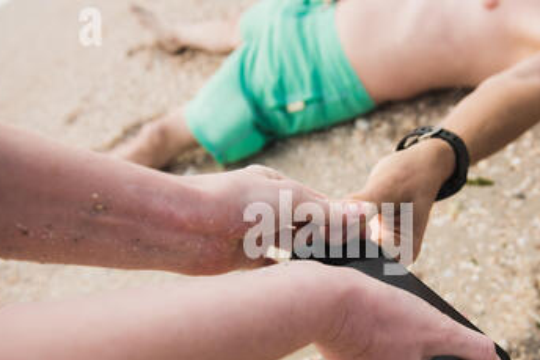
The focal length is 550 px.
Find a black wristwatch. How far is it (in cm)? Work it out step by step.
Location: (457, 153)
Edges: (421, 128), (465, 184)
Size in the image = √((465 - 421)² + (184 - 128)²) = 71 px
Actual size ≈ 5.9 cm
Distance from the camera = focal length · actual size / size in the image = 550 · 5.9 / 71 = 45.7 cm
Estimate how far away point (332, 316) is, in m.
0.263
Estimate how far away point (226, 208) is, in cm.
36.2
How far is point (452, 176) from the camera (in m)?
0.454
